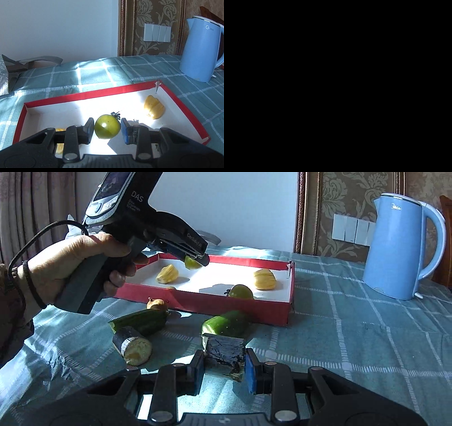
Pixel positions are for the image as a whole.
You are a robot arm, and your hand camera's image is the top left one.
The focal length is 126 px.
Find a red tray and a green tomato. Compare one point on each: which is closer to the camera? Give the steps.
Red tray: at (95, 92), depth: about 26.0 cm
Green tomato: at (107, 128), depth: about 13.2 cm
Compare the depths: 13.2 < 26.0
Closer to the camera: green tomato
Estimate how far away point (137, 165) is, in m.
0.053
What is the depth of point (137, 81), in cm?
35.2
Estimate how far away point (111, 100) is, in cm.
26.4
